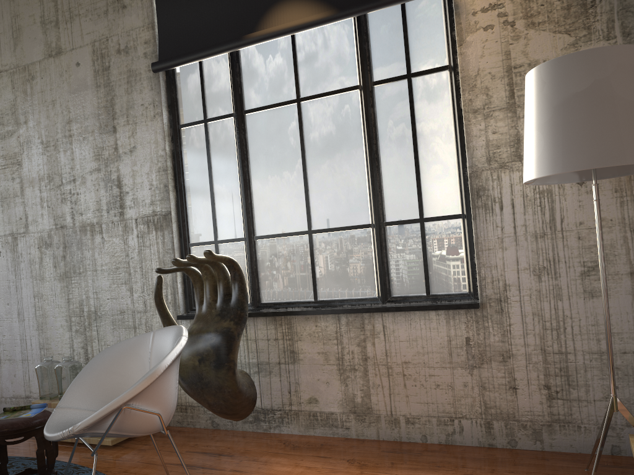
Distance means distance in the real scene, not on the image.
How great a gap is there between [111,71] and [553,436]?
463 cm

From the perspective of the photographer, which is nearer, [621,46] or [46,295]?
[621,46]

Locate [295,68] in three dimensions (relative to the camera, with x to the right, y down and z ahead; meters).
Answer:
(-0.17, -1.46, 4.29)

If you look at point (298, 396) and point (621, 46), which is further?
point (298, 396)

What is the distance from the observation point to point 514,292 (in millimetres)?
3580

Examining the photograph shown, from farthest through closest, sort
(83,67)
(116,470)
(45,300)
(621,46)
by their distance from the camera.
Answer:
(45,300), (83,67), (116,470), (621,46)

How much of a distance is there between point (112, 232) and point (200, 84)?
1.56m

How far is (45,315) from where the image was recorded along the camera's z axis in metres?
5.43

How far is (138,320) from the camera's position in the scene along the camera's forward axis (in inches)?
194

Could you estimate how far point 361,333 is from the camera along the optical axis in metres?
4.04

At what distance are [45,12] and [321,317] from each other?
4020mm

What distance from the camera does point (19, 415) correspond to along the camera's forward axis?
12.2 ft

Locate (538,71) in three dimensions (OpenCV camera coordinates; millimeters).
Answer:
(1113, -922, 2751)

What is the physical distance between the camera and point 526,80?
9.46ft

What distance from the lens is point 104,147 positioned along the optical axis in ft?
16.5

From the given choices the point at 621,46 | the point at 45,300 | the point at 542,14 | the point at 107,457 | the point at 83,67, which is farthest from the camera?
the point at 45,300

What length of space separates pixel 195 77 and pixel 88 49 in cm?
120

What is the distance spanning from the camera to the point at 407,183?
3.96 metres

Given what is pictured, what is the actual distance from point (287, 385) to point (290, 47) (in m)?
2.66

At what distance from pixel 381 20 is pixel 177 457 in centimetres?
352

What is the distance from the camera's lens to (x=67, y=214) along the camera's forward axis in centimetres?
525

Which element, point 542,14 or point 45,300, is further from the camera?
point 45,300

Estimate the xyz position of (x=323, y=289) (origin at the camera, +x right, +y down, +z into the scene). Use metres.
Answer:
(0.05, 0.27, 4.27)
